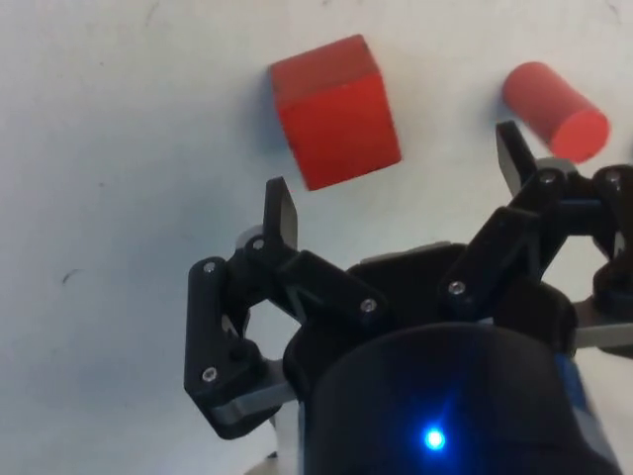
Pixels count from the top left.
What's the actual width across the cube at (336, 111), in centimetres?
4.9 cm
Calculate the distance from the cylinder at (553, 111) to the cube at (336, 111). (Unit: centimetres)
10.1 cm
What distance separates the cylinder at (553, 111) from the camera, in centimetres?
28.0 cm
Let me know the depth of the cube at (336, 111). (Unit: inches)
10.5 in
